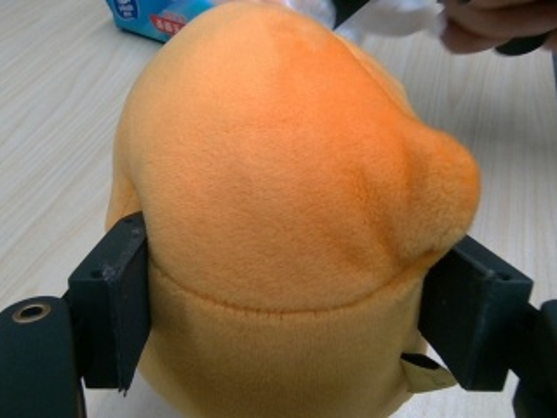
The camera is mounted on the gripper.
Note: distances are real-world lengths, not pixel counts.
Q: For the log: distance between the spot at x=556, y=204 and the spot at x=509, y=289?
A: 19.3 centimeters
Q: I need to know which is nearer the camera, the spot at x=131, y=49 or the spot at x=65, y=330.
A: the spot at x=65, y=330
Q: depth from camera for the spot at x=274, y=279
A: 6.9 centimeters
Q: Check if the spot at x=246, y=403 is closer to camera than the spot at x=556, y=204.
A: yes
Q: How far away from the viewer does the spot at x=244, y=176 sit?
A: 6.7 centimeters
